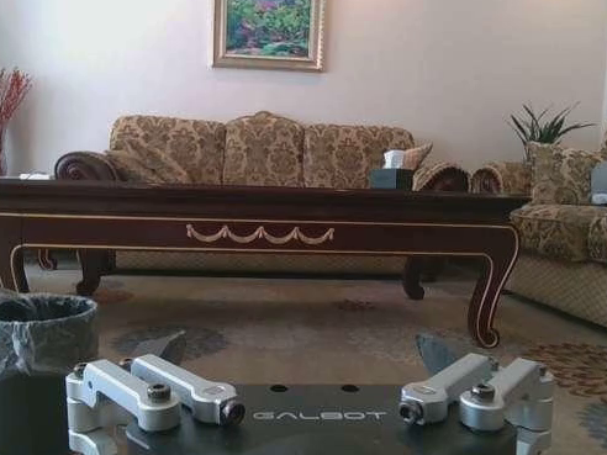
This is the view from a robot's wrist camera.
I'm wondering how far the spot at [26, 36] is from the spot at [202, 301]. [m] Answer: That's roughly 2.482 m.
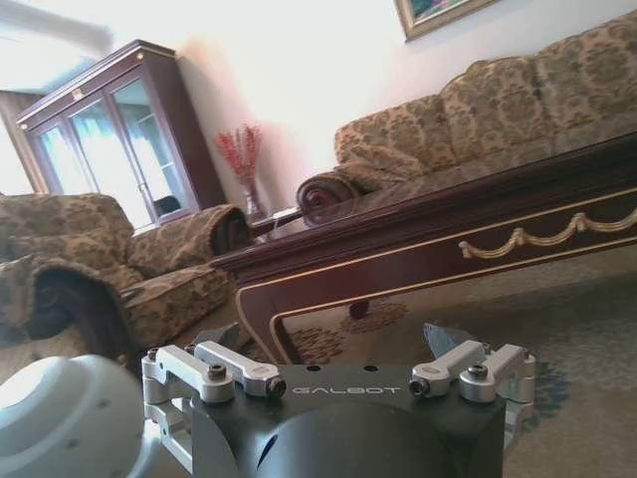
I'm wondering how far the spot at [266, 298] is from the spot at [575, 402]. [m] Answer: That's roughly 0.729 m.
